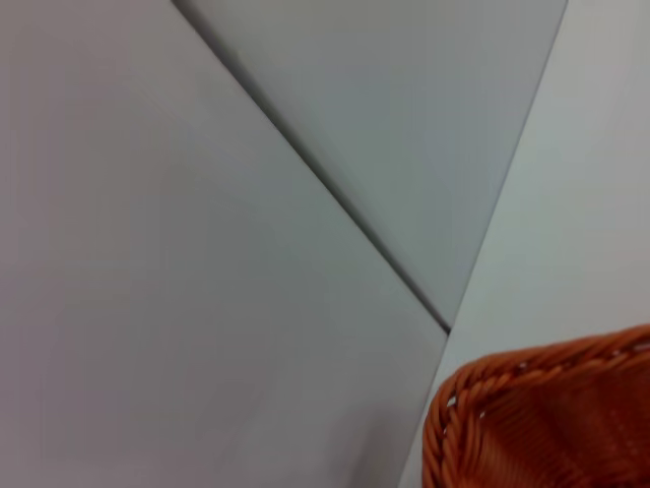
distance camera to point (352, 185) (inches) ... 10
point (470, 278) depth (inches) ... 14
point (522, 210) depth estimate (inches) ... 15
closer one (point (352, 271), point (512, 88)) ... point (352, 271)
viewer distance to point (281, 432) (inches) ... 9
